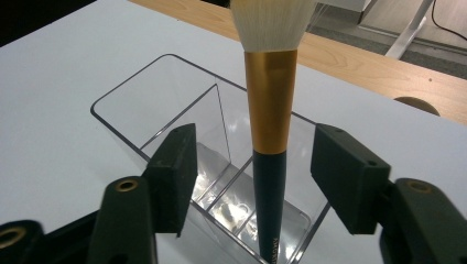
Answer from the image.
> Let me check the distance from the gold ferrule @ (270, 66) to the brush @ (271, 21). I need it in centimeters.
around 1.3 centimeters
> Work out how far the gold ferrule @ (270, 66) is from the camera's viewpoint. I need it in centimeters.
around 7.3 centimeters
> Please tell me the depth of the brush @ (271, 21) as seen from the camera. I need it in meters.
around 0.065 meters
